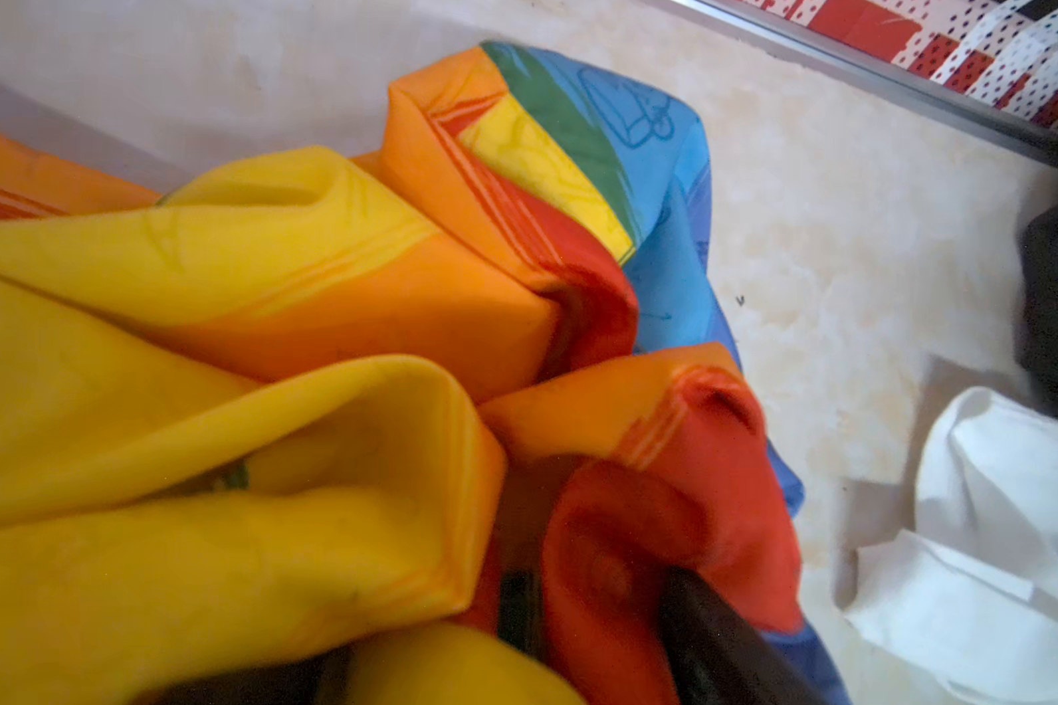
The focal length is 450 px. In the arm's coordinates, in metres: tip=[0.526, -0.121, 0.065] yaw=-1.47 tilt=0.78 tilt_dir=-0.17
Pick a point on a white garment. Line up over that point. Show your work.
White garment: pixel (991, 593)
Spot straight below the gripper: (446, 557)
Offset right in the image ~ 0.195 m
Offset up in the image ~ -0.017 m
Image right, in the arm's axes = (cos(yaw), sin(yaw)) = (cos(-1.47), sin(-1.47)) = (0.101, -0.995)
Image up, in the arm's axes = (-sin(yaw), cos(yaw)) = (0.995, 0.101)
Move = offset right * image right + offset up * image up = 0.195 * (0.101, -0.995) + (-0.017) * (0.995, 0.101) = (0.003, -0.196) m
Goal = tip + move = (0.526, -0.121) + (0.003, -0.196) = (0.529, -0.317) m
Length of the move = sqrt(0.003**2 + (-0.196)**2) = 0.196 m
Lined up before the move (within 0.02 m)? 0.196 >= 0.02, so no
